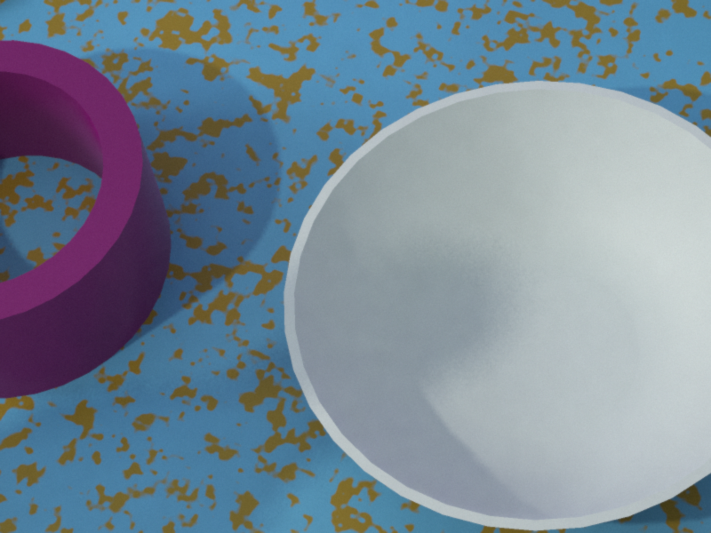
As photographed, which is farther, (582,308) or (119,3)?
(119,3)

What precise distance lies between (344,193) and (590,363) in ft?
0.291

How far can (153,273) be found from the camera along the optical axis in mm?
616

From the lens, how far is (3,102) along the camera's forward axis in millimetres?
631

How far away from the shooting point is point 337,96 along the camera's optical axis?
2.157ft

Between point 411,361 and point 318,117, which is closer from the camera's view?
point 411,361

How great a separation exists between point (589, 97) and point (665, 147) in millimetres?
27

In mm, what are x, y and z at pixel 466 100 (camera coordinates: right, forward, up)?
(33, 603, 50)

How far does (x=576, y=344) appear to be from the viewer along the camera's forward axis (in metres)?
0.600

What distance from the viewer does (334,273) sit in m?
0.595

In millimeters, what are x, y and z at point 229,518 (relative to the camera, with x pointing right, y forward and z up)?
(-37, 588, -74)

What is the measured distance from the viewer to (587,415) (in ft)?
1.931

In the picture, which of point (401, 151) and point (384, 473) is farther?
point (401, 151)

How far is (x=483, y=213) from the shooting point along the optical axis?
0.618 meters

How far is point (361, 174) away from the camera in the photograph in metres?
0.599

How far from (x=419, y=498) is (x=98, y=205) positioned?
0.131m
